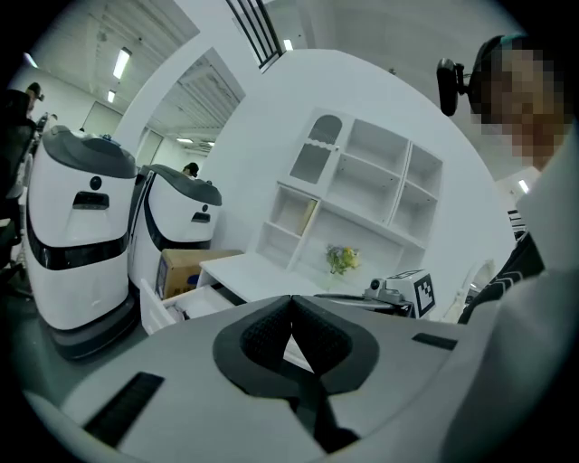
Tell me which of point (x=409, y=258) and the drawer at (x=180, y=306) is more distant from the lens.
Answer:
point (x=409, y=258)
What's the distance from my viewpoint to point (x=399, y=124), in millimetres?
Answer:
884 millimetres
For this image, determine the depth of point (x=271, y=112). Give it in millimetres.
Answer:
1174 millimetres
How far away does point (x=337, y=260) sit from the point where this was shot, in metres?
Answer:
0.825 metres
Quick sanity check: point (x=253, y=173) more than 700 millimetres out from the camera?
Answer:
yes
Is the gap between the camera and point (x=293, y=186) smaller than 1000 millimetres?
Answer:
yes
